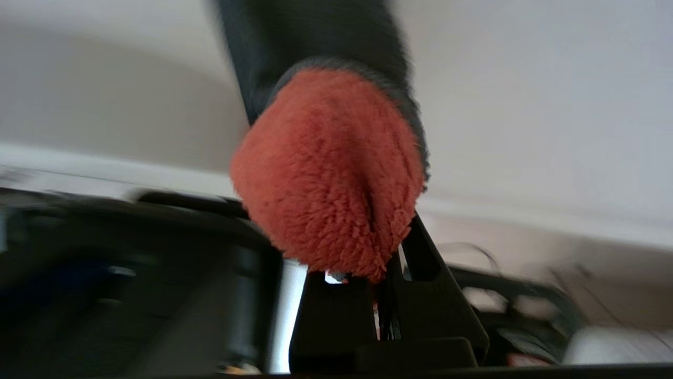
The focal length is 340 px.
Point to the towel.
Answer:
(331,168)

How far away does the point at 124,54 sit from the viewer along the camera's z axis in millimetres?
264

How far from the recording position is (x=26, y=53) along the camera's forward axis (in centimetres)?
27.3

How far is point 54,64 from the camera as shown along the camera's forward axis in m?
0.269

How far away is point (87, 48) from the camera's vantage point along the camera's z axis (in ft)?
0.876

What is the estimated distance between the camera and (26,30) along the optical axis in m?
0.270

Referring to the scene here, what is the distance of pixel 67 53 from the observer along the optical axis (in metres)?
0.269

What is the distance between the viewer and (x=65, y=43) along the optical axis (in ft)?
0.880
